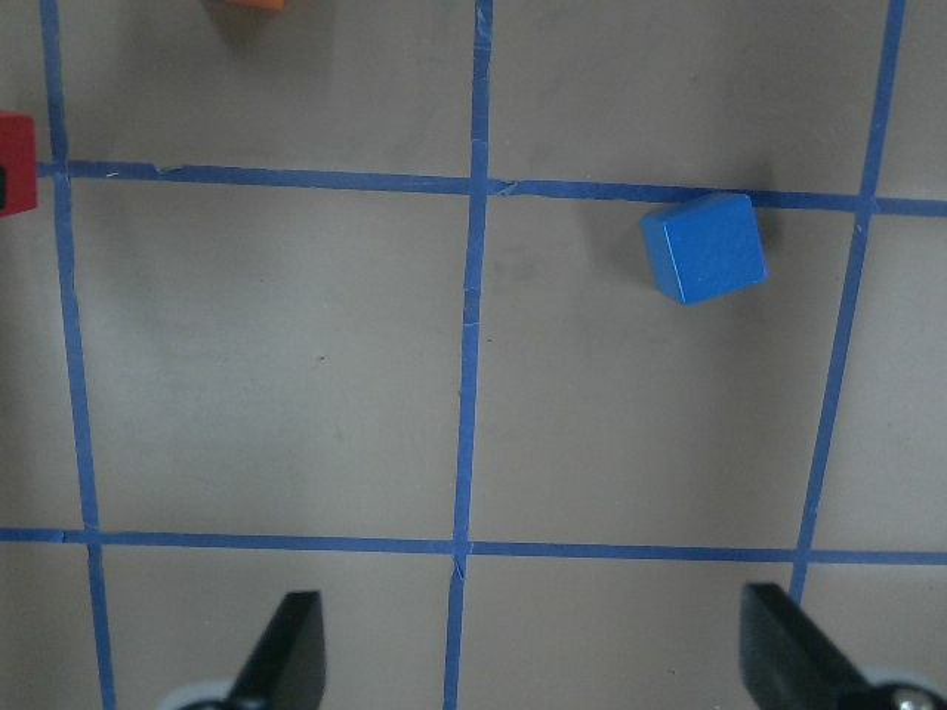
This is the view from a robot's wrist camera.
Query: Turning the photo upside down by flipping it top to bottom, on which side would the blue block located at column 705, row 250 appear, right or left?
Result: right
Query: Cropping away the upper part of the picture bit by bit, which of the blue block located at column 705, row 250 or the red block located at column 18, row 132 is the last to remain?
Result: the blue block
Query: If a flashlight at the blue block located at column 705, row 250 were aimed straight at the red block located at column 18, row 132, which way across the photo would its beam point, left or right?
Result: left
Query: Suppose the picture is shown in a mirror. Does the red block located at column 18, row 132 then appear on the right?
Result: yes
